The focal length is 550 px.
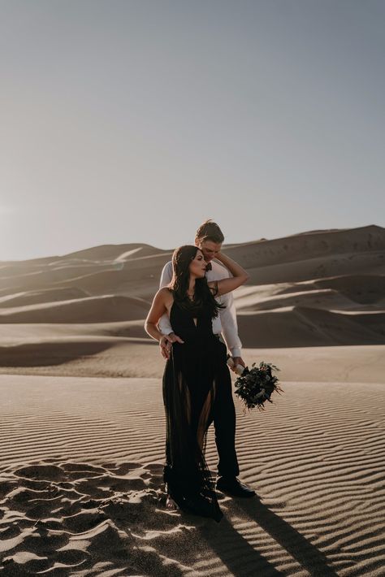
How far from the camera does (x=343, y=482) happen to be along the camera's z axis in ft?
16.9

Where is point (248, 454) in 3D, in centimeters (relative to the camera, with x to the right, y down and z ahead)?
(61, 183, 611)

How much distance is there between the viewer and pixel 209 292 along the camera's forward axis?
449 centimetres

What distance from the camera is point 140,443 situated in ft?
21.3

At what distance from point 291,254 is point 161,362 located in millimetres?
49906

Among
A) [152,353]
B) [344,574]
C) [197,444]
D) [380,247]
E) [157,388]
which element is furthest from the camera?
[380,247]

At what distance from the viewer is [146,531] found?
393 cm

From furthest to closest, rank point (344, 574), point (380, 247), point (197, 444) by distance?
point (380, 247) > point (197, 444) > point (344, 574)

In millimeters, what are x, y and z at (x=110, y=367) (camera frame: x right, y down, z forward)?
(-2520, 2421, 16953)

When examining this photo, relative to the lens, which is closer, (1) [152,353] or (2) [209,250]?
(2) [209,250]

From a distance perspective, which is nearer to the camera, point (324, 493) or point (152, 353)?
point (324, 493)

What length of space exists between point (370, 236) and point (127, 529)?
6818 centimetres

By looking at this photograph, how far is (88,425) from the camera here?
737 cm

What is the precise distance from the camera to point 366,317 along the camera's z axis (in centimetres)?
2920

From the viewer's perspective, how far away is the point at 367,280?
4131 cm

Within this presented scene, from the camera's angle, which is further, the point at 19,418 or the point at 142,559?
the point at 19,418

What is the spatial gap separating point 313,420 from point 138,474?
140 inches

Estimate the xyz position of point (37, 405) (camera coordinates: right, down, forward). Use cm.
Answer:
(-244, 185, 876)

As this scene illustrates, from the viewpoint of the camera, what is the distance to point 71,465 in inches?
217

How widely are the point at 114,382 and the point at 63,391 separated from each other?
1.99m

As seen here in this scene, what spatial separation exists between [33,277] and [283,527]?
62.6m

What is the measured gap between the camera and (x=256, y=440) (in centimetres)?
677

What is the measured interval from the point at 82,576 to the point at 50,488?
160 centimetres
